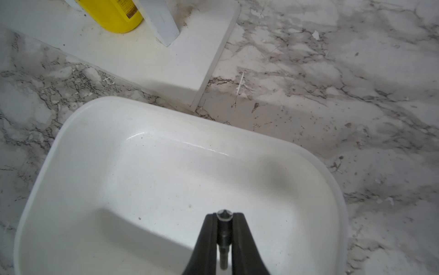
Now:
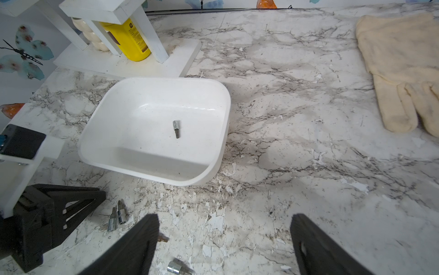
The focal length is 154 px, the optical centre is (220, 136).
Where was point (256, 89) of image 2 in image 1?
[345, 131]
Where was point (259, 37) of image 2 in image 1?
[351, 14]
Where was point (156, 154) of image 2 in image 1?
[166, 235]
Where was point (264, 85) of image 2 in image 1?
[360, 127]
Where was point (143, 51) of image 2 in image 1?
[128, 16]
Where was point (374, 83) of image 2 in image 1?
out of view
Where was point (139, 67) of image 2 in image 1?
[125, 49]
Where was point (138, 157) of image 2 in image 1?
[136, 234]
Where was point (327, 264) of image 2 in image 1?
on the gripper
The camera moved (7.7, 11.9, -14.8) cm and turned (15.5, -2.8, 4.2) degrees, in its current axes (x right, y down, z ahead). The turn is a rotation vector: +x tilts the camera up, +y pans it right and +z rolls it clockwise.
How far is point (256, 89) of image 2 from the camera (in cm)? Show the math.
Match in image 1: (345, 131)
Lens distortion: small
Corrected for the turn = (345, 131) rotated by (-15.5, 2.8, -4.2) degrees = (362, 164)
Parallax in x = 362 - 256 = 106 px
Pixels from centre = 362 - 220 = 142 px
Depth = (focal length * move right - pixels from centre * move ahead) / parallax = (154 * 7.7 - 142 * (-14.8)) / 106 = (1185.8 - (-2101.6)) / 106 = 3287.4 / 106 = 31.0 cm
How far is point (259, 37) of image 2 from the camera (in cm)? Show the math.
Match in image 1: (351, 14)
Lens distortion: small, but non-square pixels can throw off triangulation
Depth by eye ~ 36.9 cm
